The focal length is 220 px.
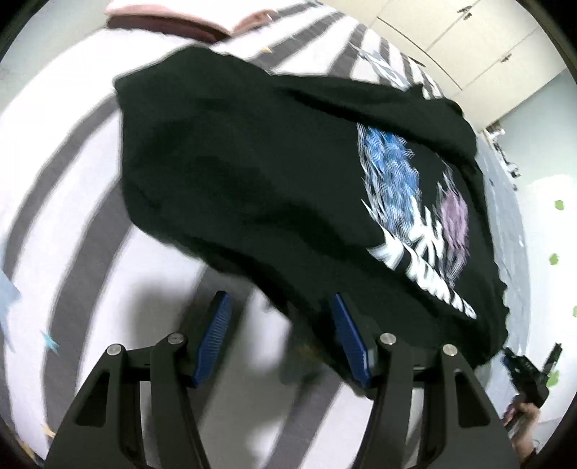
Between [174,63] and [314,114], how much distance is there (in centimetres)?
16.1

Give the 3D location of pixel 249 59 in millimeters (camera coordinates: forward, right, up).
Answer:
(218, -44, 226)

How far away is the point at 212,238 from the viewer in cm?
13.7

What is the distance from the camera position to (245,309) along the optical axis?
0.146 meters

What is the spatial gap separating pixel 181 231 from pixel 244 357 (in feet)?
0.310

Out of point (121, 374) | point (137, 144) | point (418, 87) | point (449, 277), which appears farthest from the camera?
point (418, 87)

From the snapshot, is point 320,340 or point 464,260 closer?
point 320,340

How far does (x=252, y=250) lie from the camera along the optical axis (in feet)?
0.471

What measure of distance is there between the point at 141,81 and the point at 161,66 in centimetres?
2.9

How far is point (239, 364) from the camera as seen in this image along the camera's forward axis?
133 mm

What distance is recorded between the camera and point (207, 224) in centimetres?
13.7

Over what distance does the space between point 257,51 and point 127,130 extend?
0.733ft

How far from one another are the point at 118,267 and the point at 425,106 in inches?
18.97

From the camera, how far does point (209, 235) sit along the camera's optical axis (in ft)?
0.447

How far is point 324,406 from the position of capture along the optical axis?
14.2 centimetres

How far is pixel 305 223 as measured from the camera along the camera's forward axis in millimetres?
156

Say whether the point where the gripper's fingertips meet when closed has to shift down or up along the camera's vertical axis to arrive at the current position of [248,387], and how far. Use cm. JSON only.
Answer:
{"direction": "down", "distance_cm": 7.1}

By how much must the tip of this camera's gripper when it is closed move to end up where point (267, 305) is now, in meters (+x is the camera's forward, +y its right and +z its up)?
(0.022, -0.012, -0.013)

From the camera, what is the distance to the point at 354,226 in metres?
0.161

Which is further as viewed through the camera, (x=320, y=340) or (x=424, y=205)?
(x=424, y=205)

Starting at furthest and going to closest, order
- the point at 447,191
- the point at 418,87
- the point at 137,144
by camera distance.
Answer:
the point at 418,87 > the point at 447,191 > the point at 137,144

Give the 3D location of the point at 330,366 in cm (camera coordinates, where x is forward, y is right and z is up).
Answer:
(15.4, 3.7, -10.3)

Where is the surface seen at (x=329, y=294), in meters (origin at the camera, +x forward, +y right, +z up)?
(0.154, 0.033, -0.041)

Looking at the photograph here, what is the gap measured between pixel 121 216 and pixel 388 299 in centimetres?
22.4

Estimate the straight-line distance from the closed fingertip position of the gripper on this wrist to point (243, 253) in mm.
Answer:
37

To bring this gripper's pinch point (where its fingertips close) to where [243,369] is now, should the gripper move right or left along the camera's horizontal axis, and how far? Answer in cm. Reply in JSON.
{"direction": "left", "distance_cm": 2.7}

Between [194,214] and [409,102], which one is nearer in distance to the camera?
[194,214]
